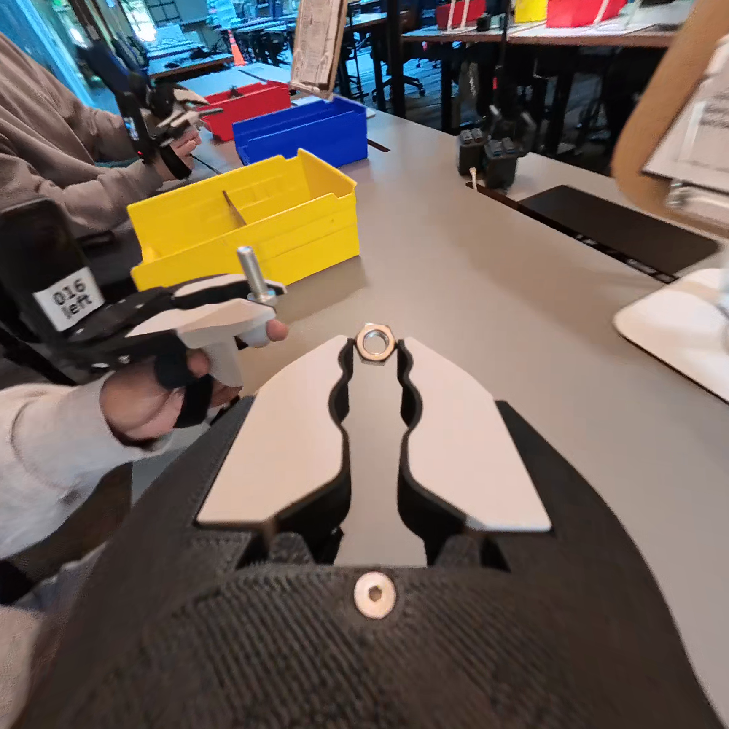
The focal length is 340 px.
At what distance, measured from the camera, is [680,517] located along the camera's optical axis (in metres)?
0.22

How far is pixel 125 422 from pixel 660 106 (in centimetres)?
45.1

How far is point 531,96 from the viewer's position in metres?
2.13

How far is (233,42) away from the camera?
4056 millimetres

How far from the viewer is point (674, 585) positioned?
20.2 cm

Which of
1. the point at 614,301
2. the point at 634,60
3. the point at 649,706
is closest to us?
the point at 649,706

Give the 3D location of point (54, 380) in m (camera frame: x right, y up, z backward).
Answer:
(-0.729, -0.038, -0.835)

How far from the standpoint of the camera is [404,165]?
726 mm

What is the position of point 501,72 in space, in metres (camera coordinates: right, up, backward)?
(0.745, 1.571, -1.774)

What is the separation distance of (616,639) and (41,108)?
3.937ft

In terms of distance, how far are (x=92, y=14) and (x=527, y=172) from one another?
19.137ft

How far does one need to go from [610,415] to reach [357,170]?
0.72 meters

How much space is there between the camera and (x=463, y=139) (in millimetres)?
608

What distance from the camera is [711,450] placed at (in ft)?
0.81

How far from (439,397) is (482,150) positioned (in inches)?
26.15

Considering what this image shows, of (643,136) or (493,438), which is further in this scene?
(643,136)

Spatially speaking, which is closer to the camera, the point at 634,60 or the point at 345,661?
the point at 345,661

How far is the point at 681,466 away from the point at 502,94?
2.38 metres

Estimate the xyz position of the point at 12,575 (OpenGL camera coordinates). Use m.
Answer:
(-0.410, -0.246, -0.418)

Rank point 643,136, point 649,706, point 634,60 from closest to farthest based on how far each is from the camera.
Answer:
point 649,706 < point 643,136 < point 634,60

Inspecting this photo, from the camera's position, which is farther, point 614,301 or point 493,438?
point 614,301

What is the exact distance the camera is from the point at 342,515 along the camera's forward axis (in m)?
0.08

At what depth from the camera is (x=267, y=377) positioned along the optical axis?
37.5 cm
